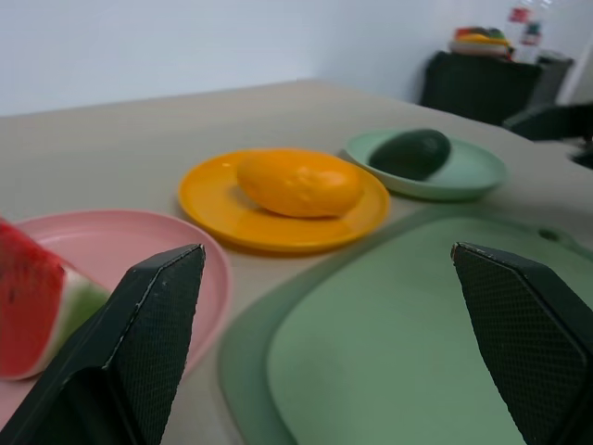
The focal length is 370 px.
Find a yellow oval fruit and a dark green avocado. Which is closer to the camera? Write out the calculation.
Yellow oval fruit: pixel (297, 183), depth ≈ 30.1 cm
Dark green avocado: pixel (412, 155), depth ≈ 40.1 cm
Depths: 30.1 < 40.1
Closer: yellow oval fruit
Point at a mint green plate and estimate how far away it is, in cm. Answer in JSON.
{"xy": [473, 171], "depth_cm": 44.2}
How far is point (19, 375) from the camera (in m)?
0.172
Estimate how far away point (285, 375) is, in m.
0.187
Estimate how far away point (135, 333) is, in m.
0.063
